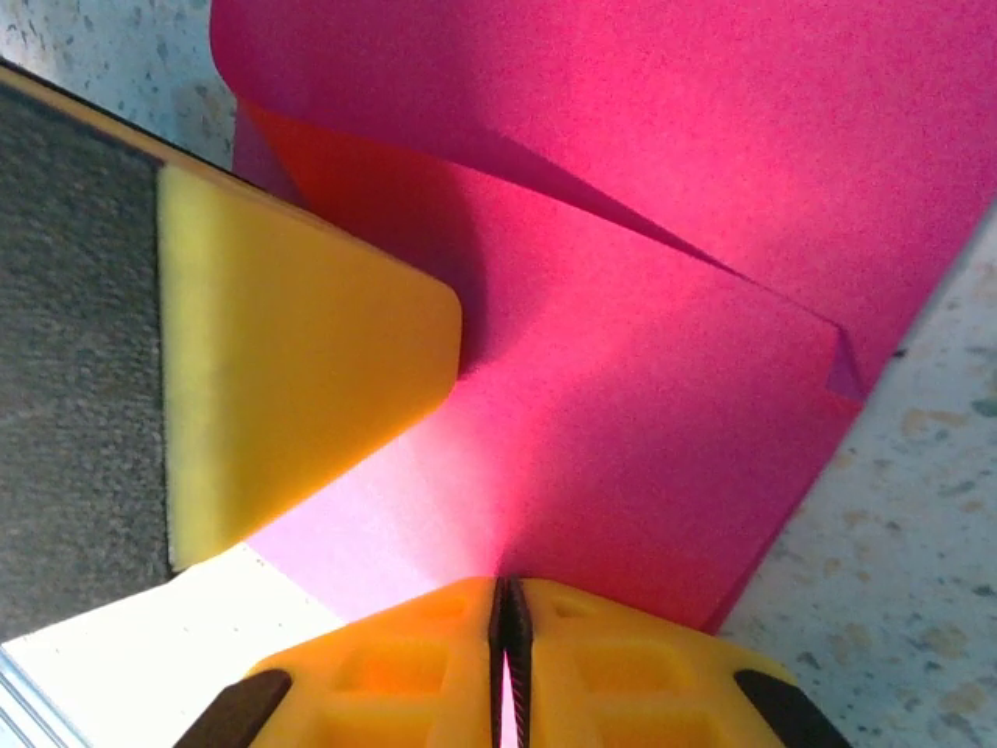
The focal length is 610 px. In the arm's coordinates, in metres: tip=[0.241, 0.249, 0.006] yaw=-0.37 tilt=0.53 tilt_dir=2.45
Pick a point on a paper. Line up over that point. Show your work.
Paper: at (645, 413)
Where the gripper would land: (513, 603)
Error right in the image ≈ 0.019 m
Error up in the image ≈ 0.035 m
Image right, in the arm's axes = (cos(yaw), sin(yaw)) = (cos(-0.37), sin(-0.37)) = (0.932, -0.362)
Image up, in the arm's axes = (-sin(yaw), cos(yaw)) = (0.362, 0.932)
Move = error right * image right + error up * image up = 0.019 * (0.932, -0.362) + 0.035 * (0.362, 0.932) = (0.030, 0.026) m
Target = tip + move = (0.241, 0.249) + (0.030, 0.026) = (0.271, 0.275) m
Distance to move = sqrt(0.030^2 + 0.026^2) = 0.040 m
Already lined up (within 0.02 m)? 0.040 >= 0.02, so no
